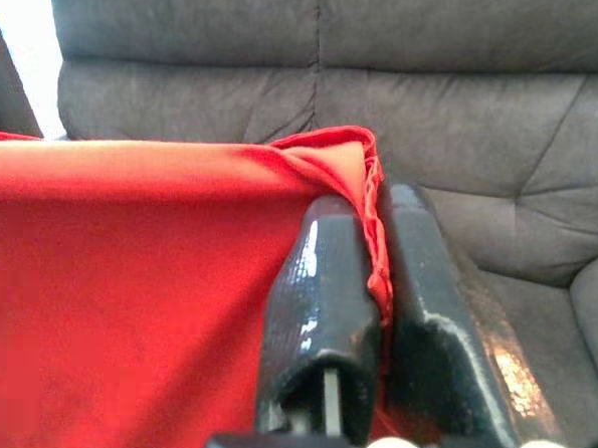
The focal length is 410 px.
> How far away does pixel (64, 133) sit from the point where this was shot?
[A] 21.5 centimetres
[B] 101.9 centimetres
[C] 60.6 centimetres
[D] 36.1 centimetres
[B]
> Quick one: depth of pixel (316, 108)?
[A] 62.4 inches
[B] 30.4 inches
[B]
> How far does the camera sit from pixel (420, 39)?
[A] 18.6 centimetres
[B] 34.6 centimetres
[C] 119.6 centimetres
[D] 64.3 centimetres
[D]
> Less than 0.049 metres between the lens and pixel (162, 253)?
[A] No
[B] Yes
[A]
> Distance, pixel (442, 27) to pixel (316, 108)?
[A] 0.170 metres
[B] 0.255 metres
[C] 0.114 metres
[B]
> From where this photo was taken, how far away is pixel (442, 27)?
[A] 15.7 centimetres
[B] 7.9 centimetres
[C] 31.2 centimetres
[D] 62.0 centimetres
[D]
